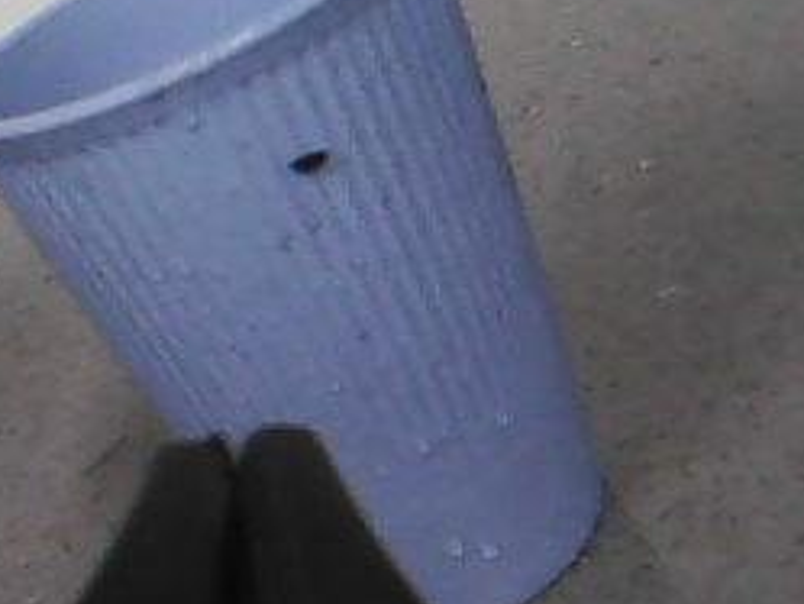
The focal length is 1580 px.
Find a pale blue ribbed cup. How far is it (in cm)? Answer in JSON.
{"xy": [247, 140], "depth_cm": 20.7}
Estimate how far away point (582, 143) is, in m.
0.393
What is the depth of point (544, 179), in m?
0.385
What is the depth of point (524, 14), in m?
0.488
